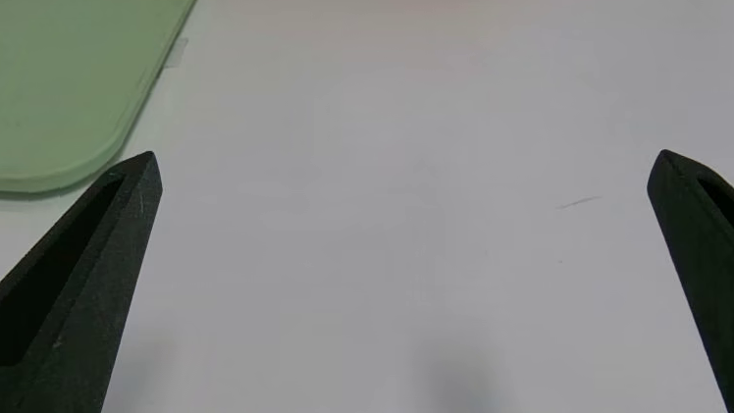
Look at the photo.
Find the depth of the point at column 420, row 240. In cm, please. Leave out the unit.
24.7

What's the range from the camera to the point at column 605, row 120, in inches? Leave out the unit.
12.3

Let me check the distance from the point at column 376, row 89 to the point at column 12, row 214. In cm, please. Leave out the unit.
17.4

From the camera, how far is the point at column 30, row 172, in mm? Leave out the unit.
256

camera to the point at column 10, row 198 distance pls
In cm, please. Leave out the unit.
25.2

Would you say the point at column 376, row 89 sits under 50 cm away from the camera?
yes

